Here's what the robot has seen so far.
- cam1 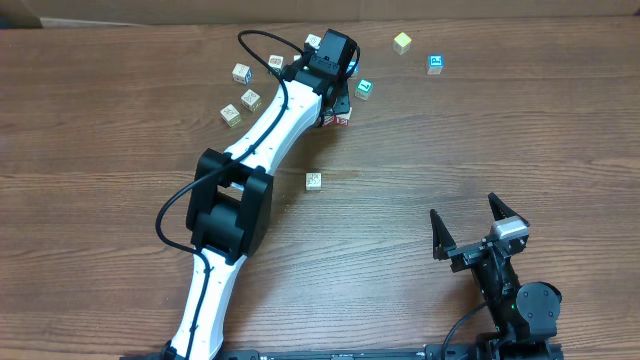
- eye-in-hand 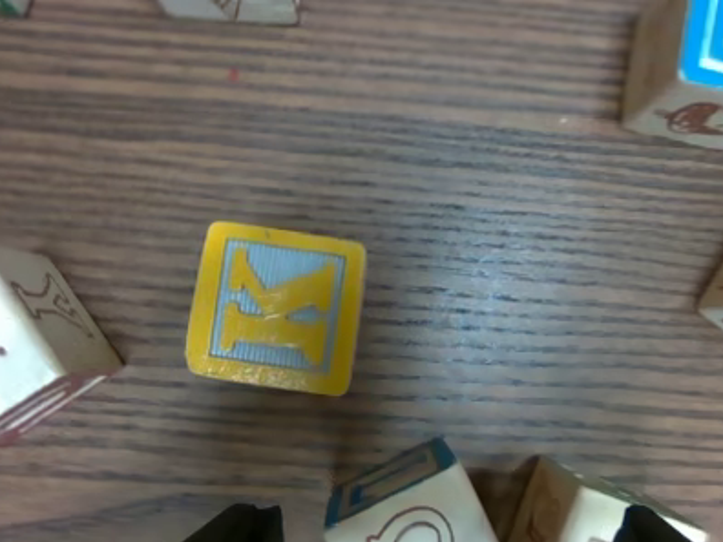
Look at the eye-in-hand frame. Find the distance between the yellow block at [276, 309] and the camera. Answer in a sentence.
The depth of the yellow block at [276, 309] is 111 mm.
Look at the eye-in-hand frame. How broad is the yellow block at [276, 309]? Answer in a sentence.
The yellow block at [276, 309] measures 31 mm across.
